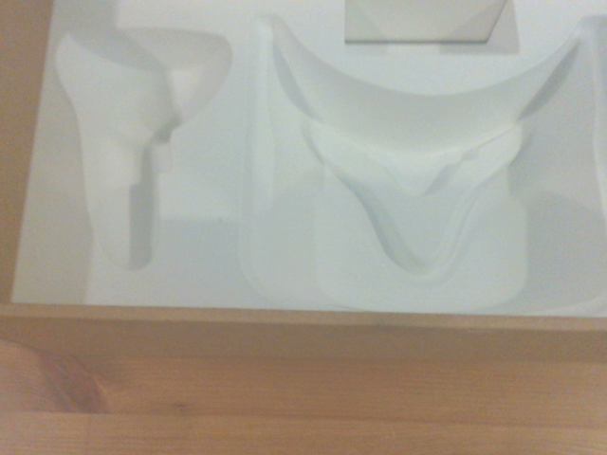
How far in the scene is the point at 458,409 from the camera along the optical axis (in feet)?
1.047

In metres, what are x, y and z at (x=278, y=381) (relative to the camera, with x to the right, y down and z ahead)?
(-0.013, 0.084, 0.326)

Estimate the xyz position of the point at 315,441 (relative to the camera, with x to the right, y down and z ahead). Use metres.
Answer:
(0.008, 0.113, 0.316)

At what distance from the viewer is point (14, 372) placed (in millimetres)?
331

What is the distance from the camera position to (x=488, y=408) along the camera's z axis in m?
0.319

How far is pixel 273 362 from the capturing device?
329 millimetres

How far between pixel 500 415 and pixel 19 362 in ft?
0.894

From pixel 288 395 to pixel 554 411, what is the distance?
14.6 cm

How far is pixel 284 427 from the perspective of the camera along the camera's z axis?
0.318 meters

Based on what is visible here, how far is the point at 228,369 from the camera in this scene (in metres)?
0.329

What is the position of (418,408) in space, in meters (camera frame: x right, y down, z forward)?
(0.065, 0.096, 0.320)

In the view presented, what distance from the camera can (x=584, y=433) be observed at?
314 millimetres

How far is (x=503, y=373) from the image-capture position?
0.324m

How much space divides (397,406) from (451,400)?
0.030 metres

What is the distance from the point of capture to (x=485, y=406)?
1.047 feet
